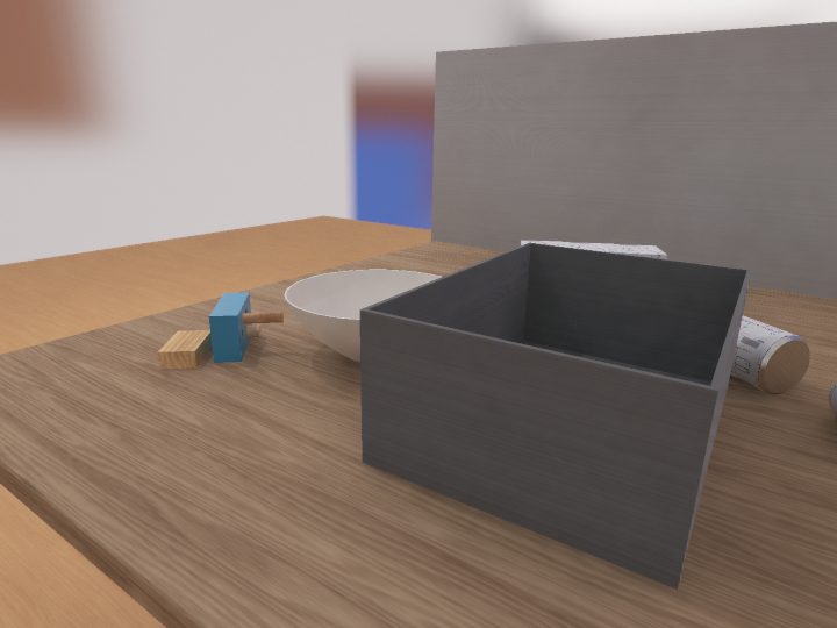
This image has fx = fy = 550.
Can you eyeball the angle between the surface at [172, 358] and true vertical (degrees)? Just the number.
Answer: 0
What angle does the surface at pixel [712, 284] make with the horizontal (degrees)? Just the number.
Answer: 90
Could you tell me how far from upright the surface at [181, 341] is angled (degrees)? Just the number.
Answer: 90
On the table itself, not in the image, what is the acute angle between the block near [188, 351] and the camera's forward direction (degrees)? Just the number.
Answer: 5
